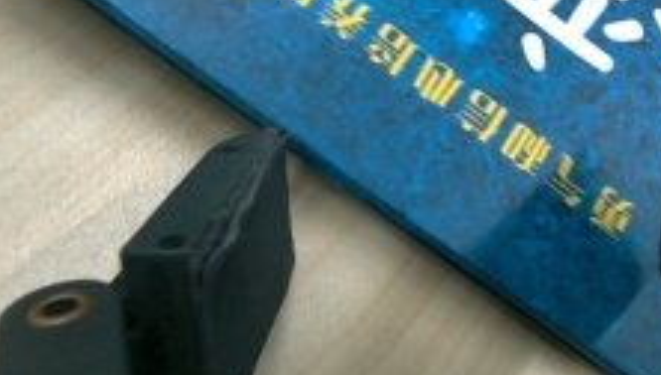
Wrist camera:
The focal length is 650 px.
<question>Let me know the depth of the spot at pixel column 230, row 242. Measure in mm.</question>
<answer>71 millimetres from the camera.</answer>
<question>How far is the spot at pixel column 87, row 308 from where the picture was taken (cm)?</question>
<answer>Depth: 6.7 centimetres.</answer>
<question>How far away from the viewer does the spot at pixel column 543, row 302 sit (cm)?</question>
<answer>That's 10.8 centimetres.</answer>
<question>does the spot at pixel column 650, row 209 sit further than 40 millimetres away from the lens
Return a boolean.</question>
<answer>true</answer>
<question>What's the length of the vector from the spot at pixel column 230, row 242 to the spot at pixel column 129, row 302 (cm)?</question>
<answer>roughly 1.1 centimetres</answer>
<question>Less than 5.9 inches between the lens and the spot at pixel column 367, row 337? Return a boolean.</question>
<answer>true</answer>
